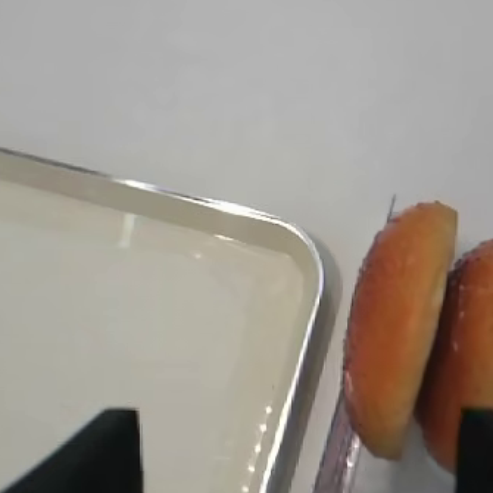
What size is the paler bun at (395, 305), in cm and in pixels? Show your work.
Physical size ≈ 8.4 cm
Edge pixels: (363, 444), (420, 203)
Size in pixels = √((420 - 363)² + (444 - 203)²) = 248 px
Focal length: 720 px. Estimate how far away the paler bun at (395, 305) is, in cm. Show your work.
Distance from the camera = focal length · physical size / size in pixels = 720 · 8.4 / 248 = 24.4 cm
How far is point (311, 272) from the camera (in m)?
0.328
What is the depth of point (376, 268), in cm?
23.8
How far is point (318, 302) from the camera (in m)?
0.315
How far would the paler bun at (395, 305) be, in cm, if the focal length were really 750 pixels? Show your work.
Distance from the camera = focal length · physical size / size in pixels = 750 · 8.4 / 248 = 25.4 cm
